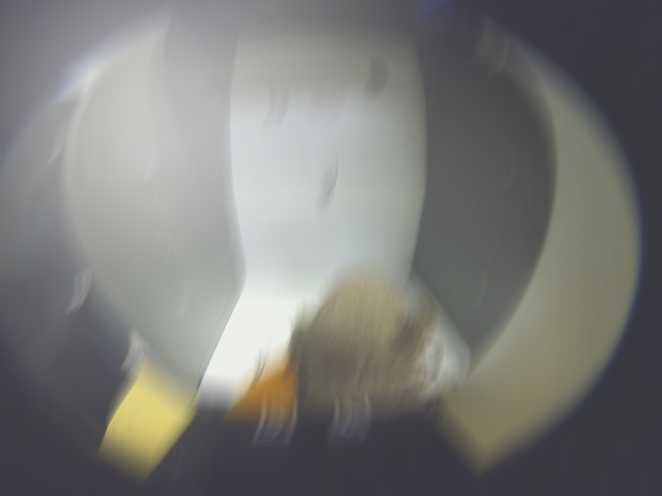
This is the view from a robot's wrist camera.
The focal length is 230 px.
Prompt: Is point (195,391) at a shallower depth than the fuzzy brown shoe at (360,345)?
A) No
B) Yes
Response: A)

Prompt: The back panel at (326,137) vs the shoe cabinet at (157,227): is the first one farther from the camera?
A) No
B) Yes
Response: B)

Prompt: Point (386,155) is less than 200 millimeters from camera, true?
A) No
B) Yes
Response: A)

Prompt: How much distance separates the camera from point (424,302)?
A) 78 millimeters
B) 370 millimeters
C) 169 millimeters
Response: B)

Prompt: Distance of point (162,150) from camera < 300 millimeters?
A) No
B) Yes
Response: B)

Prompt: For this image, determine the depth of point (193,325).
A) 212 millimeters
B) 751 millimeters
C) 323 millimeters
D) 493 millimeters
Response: A)

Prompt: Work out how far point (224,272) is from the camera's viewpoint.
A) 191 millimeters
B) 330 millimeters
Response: B)

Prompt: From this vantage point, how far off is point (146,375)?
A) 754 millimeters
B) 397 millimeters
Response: B)

